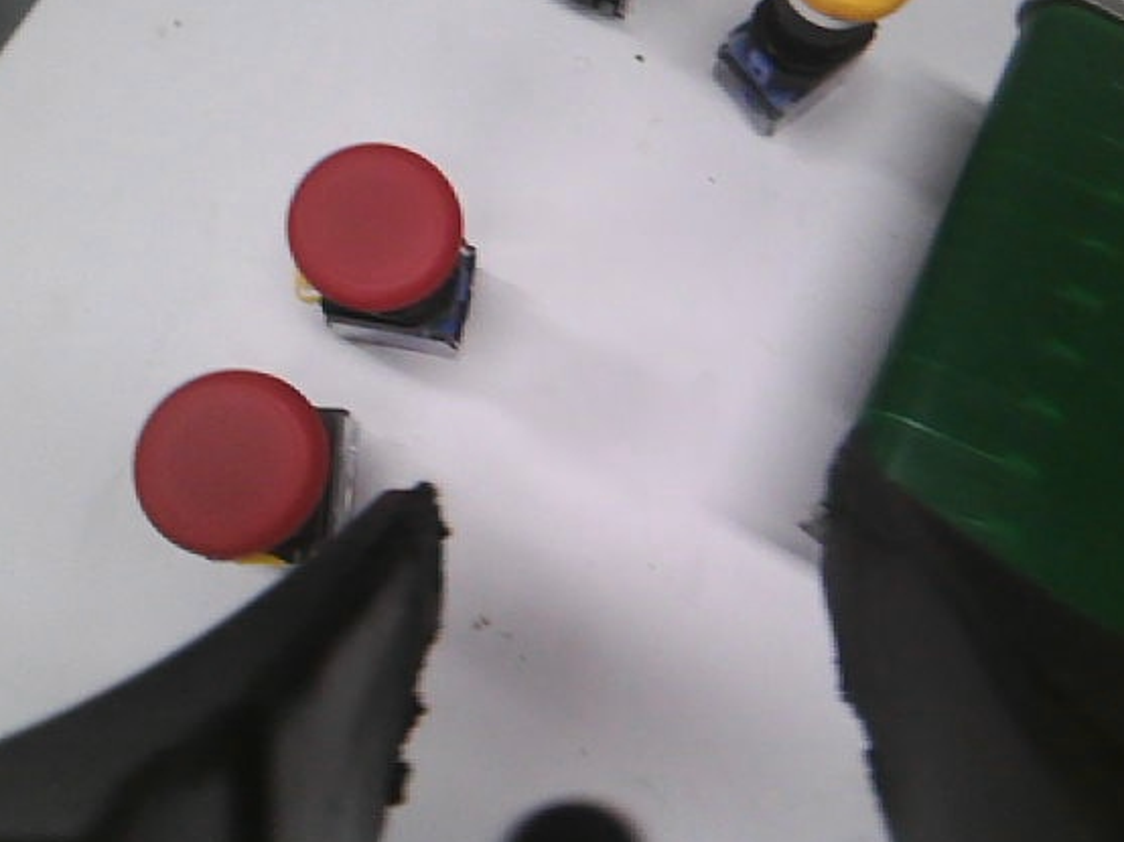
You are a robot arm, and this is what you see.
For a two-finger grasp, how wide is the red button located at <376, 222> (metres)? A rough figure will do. 0.04
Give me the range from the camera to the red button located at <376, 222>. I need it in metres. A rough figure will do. 0.22
